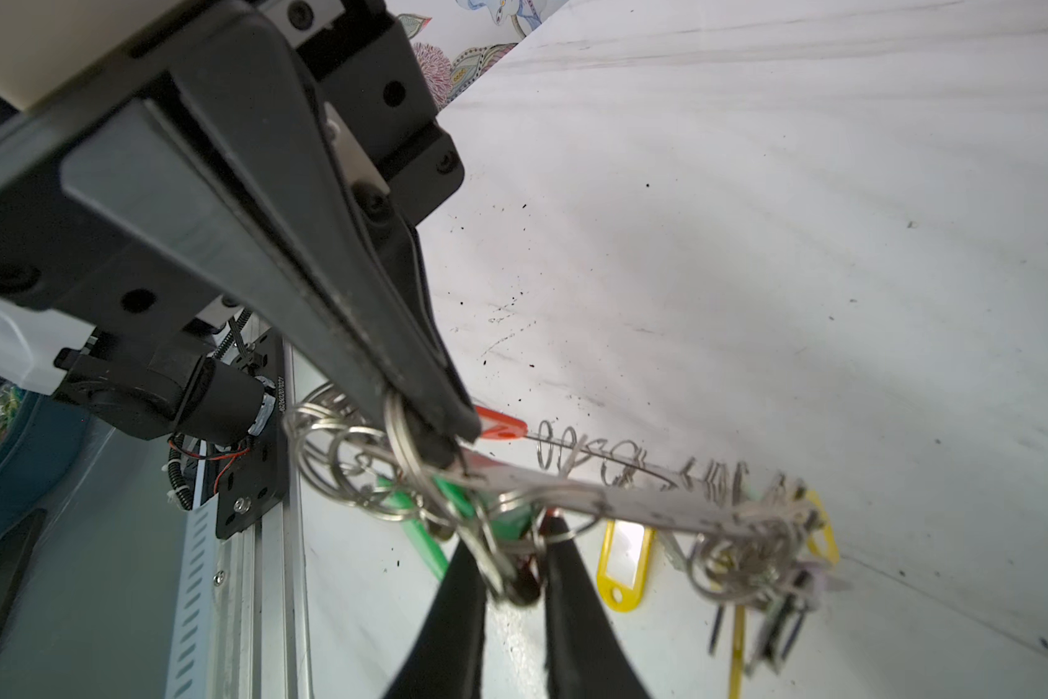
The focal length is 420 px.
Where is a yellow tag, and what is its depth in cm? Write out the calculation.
Location: (629, 538)
Edges: (599, 561), (646, 570)
Span in the image = sqrt((646 - 599)^2 + (570 - 561)^2) = 48 px
Real span ≈ 2.3 cm
Depth = focal length * real span / span in the image = 420 * 2.3 / 48 = 20.1 cm
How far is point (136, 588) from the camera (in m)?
0.36
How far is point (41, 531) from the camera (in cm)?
49.2
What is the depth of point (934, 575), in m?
0.16
